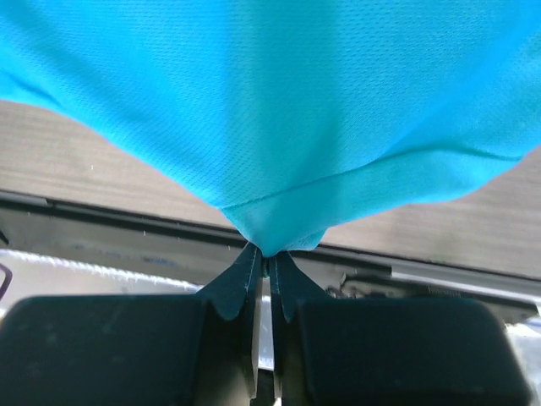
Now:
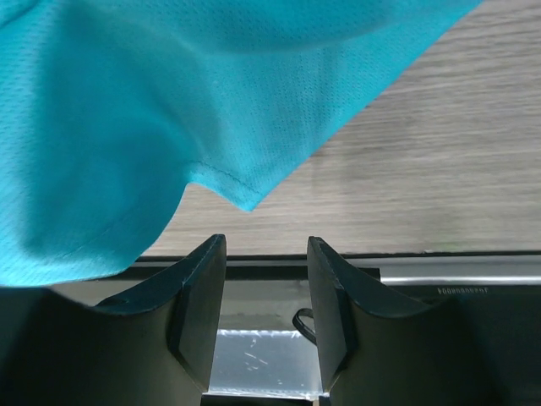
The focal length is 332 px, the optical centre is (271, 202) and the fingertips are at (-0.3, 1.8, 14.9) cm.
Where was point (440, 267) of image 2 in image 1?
[435, 272]
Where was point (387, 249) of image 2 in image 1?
[406, 253]
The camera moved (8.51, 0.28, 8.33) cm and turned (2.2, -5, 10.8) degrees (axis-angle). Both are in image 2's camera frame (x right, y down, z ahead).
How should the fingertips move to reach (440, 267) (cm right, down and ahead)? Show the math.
Match in image 1: (435, 272)
Lens distortion: small
Corrected for the turn = (435, 272) rotated by (-2.2, 5, -10.8) degrees = (486, 252)
Shift in x = 486 - 440 = 46 px
Pixels from centre = 486 - 271 = 215 px
Depth = (focal length · move right - pixels from centre · move ahead) / shift = (332 · 8.51 - 215 · 8.33) / 46 = (2825.32 - 1790.95) / 46 = 1034.37 / 46 = 22.5 cm
Right of the camera = (x - centre x) · depth / focal length = (440 - 271) · 22.5 / 332 = 11.5 cm
Down from the camera = (y - centre y) · depth / focal length = (267 - 202) · 22.5 / 332 = 4.4 cm
Offset = (right, down, depth) - fingertips = (11.5, 4.4, 22.5) - (-0.3, 1.8, 14.9) = (11.8, 2.6, 7.6) cm
If I closed now, would that point be between the fingertips? no
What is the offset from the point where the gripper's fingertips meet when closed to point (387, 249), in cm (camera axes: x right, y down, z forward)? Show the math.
Match in image 1: (406, 253)
Lens distortion: small
Corrected for the turn = (406, 253) rotated by (-2.2, 5, -10.8) degrees = (451, 238)
Shift in x = 451 - 387 = 64 px
Pixels from centre = 451 - 271 = 180 px
Depth = (focal length · move right - pixels from centre · move ahead) / shift = (332 · 8.51 - 180 · 8.33) / 64 = (2825.32 - 1499.4) / 64 = 1325.92 / 64 = 20.7 cm
Right of the camera = (x - centre x) · depth / focal length = (387 - 271) · 20.7 / 332 = 7.2 cm
Down from the camera = (y - centre y) · depth / focal length = (249 - 202) · 20.7 / 332 = 2.9 cm
Offset = (right, down, depth) - fingertips = (7.2, 2.9, 20.7) - (-0.3, 1.8, 14.9) = (7.5, 1.1, 5.8) cm
If I closed now, would that point be between the fingertips? no
